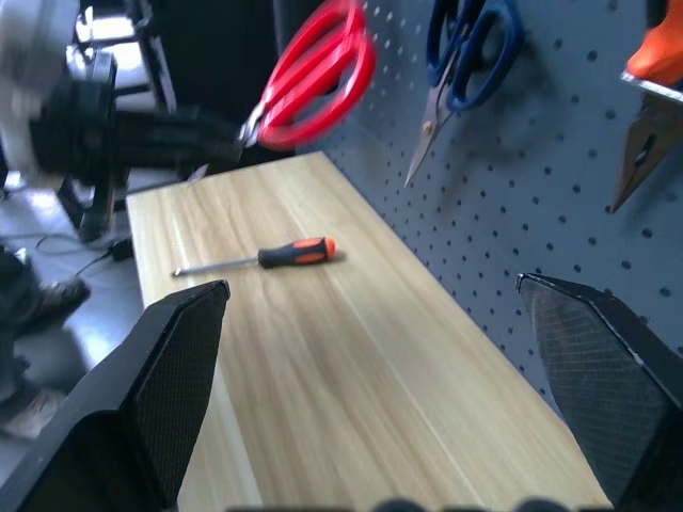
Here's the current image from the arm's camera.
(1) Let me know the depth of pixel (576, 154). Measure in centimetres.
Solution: Somewhere near 25.0 cm.
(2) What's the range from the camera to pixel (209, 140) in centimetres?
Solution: Maybe 25.2 cm.
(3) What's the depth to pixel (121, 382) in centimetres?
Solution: I'd say 6.2 cm.
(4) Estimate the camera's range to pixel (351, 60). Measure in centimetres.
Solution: Pixel (351, 60) sits about 23.9 cm away.
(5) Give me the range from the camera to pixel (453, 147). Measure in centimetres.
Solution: It's 35.5 cm away.
